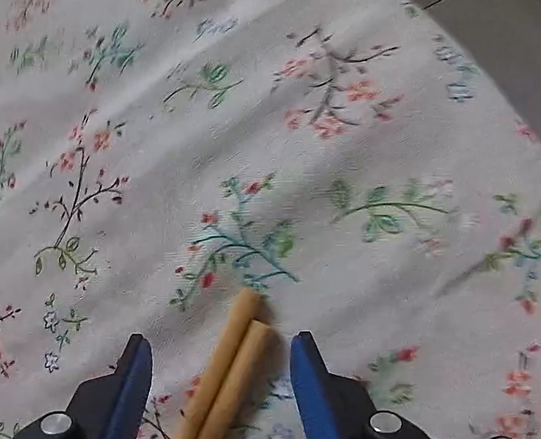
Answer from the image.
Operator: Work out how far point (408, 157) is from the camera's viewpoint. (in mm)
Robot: 139mm
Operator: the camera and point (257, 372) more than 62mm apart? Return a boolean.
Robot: true
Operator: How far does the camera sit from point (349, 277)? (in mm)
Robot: 135mm
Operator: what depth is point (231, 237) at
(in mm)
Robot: 146mm
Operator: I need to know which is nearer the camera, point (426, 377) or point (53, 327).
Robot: point (426, 377)
